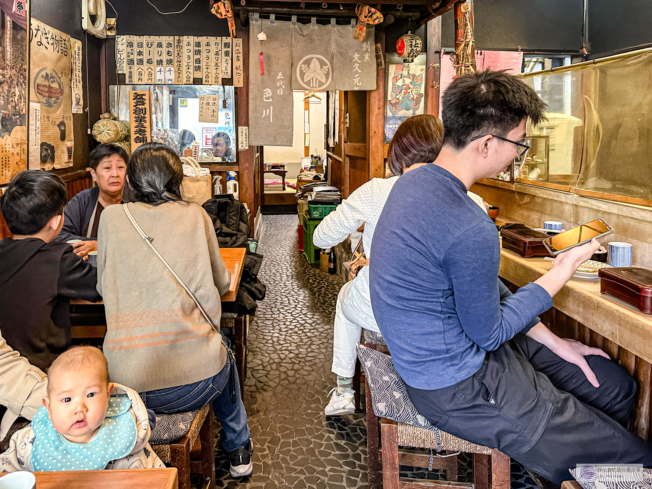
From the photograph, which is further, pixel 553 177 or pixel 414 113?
pixel 414 113

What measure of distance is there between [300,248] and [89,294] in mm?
5956

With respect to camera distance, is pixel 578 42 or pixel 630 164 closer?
pixel 630 164

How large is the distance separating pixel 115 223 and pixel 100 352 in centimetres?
68

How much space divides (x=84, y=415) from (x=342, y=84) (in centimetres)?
501

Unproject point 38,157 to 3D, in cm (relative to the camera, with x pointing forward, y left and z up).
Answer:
(418, 235, 71)

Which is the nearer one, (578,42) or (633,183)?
(633,183)

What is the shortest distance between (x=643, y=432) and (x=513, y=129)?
1.40 m

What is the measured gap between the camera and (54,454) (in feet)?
5.00

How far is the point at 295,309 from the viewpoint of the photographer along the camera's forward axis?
5.44 m

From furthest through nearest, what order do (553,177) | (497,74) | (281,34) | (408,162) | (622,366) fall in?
(281,34)
(553,177)
(408,162)
(622,366)
(497,74)

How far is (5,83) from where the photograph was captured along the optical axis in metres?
3.53

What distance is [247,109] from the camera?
236 inches

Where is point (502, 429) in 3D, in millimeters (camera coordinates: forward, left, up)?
(1794, -621, -651)

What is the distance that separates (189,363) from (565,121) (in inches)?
117

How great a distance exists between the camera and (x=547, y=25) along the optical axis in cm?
626

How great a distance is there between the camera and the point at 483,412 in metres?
1.81

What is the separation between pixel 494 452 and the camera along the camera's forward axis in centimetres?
190

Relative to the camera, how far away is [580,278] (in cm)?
232

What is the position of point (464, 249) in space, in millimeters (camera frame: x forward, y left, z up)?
(1641, -446, -16)

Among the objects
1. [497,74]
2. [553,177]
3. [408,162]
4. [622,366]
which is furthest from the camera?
[553,177]

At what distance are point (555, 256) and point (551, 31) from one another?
4910mm

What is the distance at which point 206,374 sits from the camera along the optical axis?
85.9 inches
